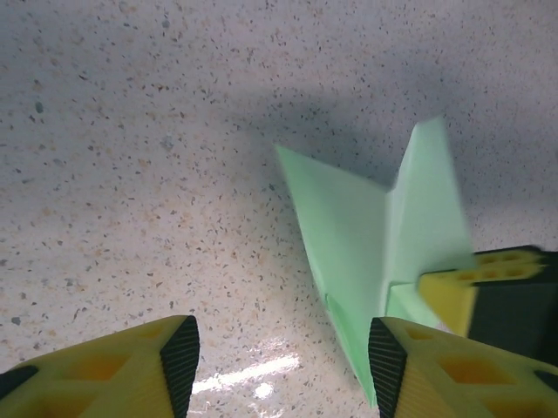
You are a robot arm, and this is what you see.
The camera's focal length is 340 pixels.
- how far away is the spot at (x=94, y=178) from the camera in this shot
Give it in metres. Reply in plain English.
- From where the picture was taken, the spot at (x=94, y=178) is about 0.180 metres away.
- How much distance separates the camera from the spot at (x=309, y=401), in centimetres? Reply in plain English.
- From the lens, the spot at (x=309, y=401) is about 24.1 centimetres away.
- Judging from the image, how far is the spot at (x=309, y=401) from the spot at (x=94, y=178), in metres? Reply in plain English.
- The real-world distance between the spot at (x=309, y=401) and the spot at (x=94, y=178) is approximately 0.205 metres.
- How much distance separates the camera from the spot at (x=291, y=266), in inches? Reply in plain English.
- The spot at (x=291, y=266) lies at roughly 9.3 inches from the camera.
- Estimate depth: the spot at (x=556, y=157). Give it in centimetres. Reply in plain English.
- Seen from the camera, the spot at (x=556, y=157) lies at a depth of 43.4 centimetres.
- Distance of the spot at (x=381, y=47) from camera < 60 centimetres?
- Yes.
